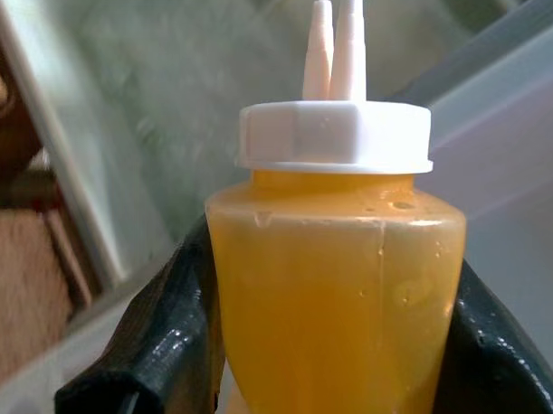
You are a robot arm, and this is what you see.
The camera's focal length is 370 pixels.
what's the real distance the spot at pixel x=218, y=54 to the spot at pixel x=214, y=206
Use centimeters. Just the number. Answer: 37
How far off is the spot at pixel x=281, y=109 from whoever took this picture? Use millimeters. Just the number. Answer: 62
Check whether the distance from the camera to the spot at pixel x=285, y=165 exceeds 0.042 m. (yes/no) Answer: Yes.
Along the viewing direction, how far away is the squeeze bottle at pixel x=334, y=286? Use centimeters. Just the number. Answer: 6
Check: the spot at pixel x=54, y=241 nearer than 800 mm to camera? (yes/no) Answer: Yes.
